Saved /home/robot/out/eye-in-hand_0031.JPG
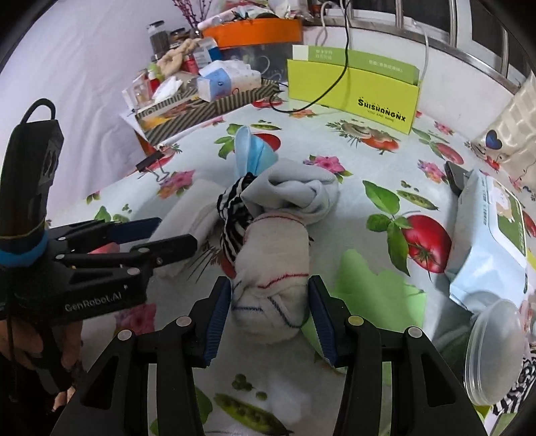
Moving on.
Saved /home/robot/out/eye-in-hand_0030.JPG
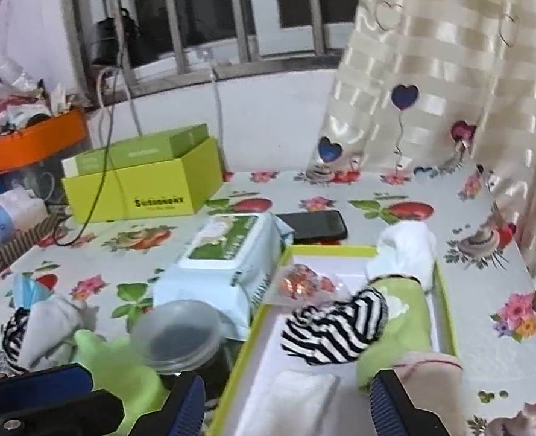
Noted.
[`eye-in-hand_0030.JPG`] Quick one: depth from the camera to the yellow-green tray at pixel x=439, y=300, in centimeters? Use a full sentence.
The yellow-green tray at pixel x=439, y=300 appears at a camera distance of 29.5cm.
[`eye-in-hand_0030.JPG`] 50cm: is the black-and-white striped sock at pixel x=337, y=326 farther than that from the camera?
no
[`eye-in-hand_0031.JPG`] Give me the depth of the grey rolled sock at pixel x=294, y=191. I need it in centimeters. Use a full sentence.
Relative to the camera, the grey rolled sock at pixel x=294, y=191 sits at a depth of 13.1cm.
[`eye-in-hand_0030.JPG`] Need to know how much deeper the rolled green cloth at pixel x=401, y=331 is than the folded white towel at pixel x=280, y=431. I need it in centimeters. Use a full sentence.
The rolled green cloth at pixel x=401, y=331 sits deeper in the scene than the folded white towel at pixel x=280, y=431, by 5.1cm.
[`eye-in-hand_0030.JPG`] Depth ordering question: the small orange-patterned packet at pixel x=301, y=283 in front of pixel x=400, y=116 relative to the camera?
yes
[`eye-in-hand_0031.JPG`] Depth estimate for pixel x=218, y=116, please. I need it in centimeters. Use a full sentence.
Judging by eye, pixel x=218, y=116 is 37.8cm from the camera.
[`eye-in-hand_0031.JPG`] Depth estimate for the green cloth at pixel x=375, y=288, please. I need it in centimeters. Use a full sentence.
The green cloth at pixel x=375, y=288 lies at roughly 12.0cm from the camera.
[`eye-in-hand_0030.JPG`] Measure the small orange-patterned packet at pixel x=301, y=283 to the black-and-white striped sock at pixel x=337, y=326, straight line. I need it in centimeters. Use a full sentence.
The distance from the small orange-patterned packet at pixel x=301, y=283 to the black-and-white striped sock at pixel x=337, y=326 is 6.5cm.
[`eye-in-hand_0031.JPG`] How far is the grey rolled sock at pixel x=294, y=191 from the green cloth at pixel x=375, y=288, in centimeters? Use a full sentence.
Between the grey rolled sock at pixel x=294, y=191 and the green cloth at pixel x=375, y=288, the distance is 8.5cm.
